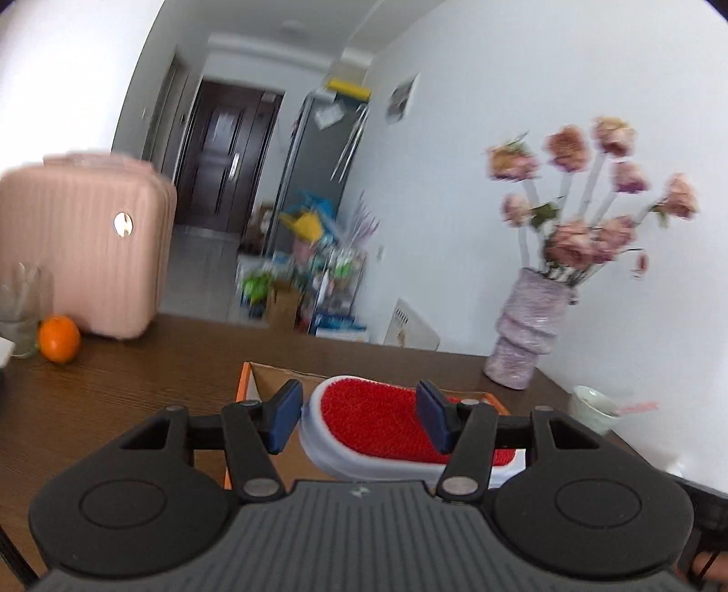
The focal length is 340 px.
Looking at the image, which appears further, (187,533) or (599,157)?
(599,157)

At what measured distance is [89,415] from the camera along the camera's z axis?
267 mm

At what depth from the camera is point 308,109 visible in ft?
8.482

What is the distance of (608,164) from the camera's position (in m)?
0.651

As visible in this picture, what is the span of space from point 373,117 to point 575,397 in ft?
8.770

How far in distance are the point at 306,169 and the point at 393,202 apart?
1.253 meters

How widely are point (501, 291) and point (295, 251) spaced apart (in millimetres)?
2020

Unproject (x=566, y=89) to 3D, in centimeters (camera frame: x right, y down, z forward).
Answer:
(64.8, -68.3, 77.1)

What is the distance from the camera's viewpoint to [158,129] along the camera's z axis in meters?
2.948

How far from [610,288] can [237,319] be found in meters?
2.226

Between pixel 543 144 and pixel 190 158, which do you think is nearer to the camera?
pixel 543 144

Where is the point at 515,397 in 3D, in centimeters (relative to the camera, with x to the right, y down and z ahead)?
(30.7, 18.7, 61.7)

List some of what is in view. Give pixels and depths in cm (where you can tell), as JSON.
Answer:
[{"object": "glass", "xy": [18, 314]}, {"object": "open cardboard box", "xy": [264, 378], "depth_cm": 37.6}, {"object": "pink suitcase", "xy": [82, 246], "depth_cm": 32.8}]

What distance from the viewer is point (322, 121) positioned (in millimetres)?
2661

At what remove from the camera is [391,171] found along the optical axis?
2029mm

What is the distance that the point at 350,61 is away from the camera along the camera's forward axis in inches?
118.33

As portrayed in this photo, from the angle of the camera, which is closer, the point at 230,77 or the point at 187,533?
the point at 187,533

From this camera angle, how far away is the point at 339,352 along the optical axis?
60.1 centimetres
